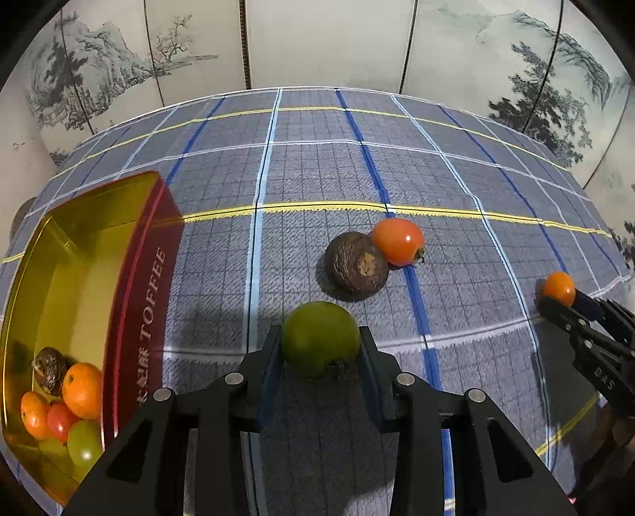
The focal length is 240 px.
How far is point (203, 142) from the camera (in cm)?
24.7
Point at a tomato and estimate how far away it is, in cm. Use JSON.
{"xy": [400, 239], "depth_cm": 14.0}
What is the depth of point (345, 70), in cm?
57.1
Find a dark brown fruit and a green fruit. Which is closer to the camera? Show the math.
Dark brown fruit: at (356, 266), depth ≈ 12.9 cm
Green fruit: at (320, 334), depth ≈ 9.6 cm
Depths: 9.6 < 12.9
Closer to the camera: green fruit
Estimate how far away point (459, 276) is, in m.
0.157
